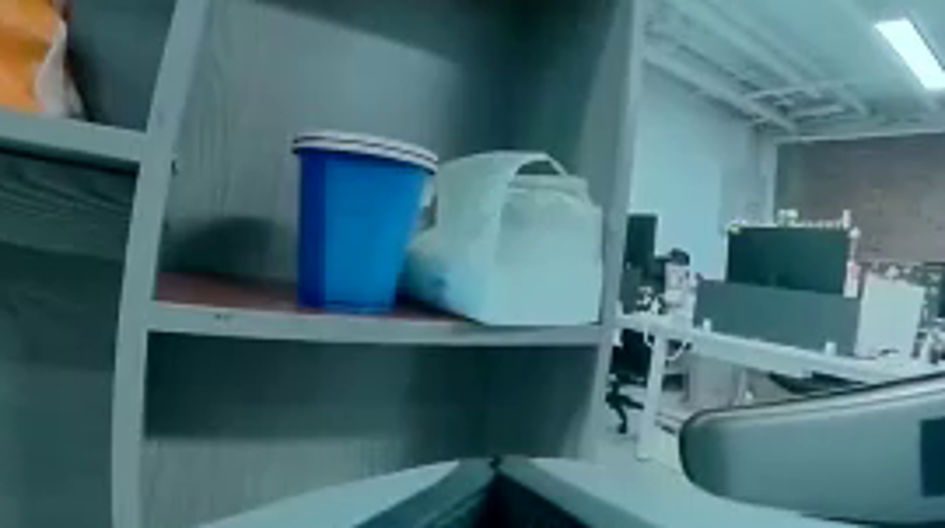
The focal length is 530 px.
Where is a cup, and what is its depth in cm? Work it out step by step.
Location: (365, 222)
Endpoints: (299, 222), (418, 222)
Span in the image = 418 - 299 = 119 px
Actual span ≈ 6.0 cm
Depth = focal length × actual span / span in the image = 530 × 6.0 / 119 = 26.7 cm
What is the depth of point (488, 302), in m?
0.26
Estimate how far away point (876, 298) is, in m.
1.85
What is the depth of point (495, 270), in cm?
26.4
